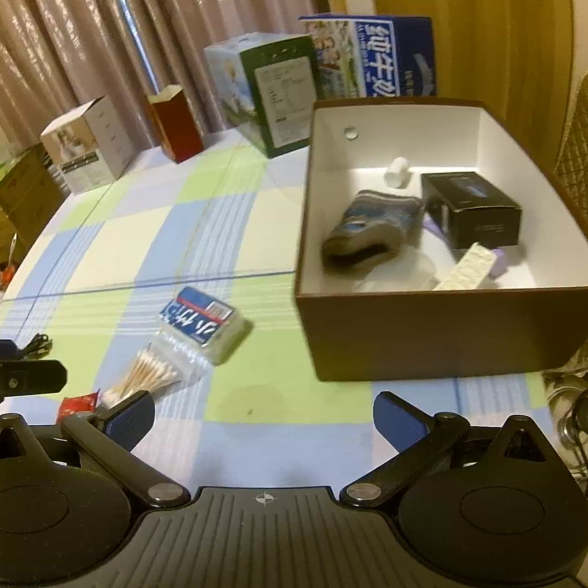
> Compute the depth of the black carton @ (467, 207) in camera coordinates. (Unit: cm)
approximately 26.8 cm
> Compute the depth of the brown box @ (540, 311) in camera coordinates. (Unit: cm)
approximately 16.9 cm
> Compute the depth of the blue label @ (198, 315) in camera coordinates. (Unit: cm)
approximately 33.2 cm
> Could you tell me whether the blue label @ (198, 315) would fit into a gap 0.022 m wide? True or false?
false
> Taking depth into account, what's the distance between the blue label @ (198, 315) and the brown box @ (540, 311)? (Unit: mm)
approximately 296 mm
